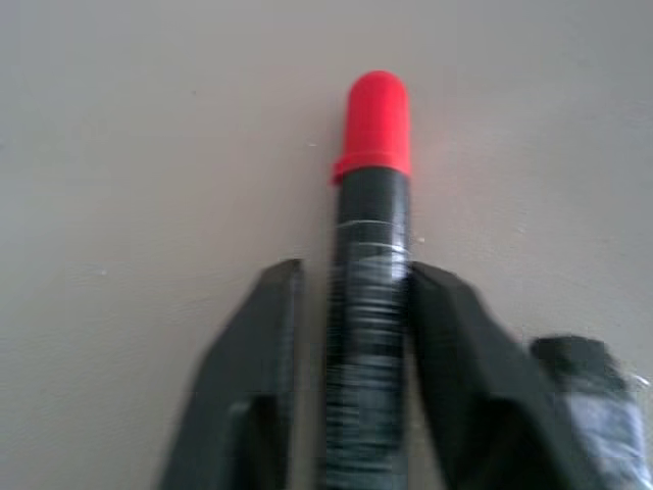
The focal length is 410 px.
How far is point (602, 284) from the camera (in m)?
0.096
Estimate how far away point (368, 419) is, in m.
0.074
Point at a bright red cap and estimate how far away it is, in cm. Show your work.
Pixel: (378, 138)
Edge pixels: (347, 126), (408, 126)
Size in pixels = 408 - 347 = 61 px
True size ~ 1.5 cm
Distance from the camera = focal length * true size / size in pixels = 410 * 1.5 / 61 = 10.1 cm
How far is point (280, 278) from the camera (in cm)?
8.2
